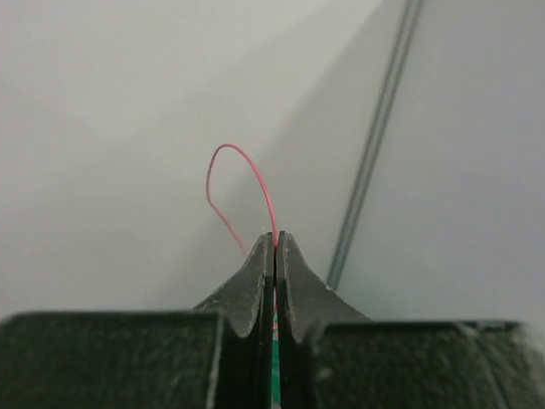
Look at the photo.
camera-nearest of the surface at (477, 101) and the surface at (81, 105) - The surface at (81, 105).
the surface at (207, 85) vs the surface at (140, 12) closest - The surface at (140, 12).
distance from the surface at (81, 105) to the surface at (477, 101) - 665 millimetres.
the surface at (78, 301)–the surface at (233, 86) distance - 455 millimetres.
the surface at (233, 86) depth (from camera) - 650 millimetres.
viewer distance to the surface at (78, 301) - 689 millimetres.
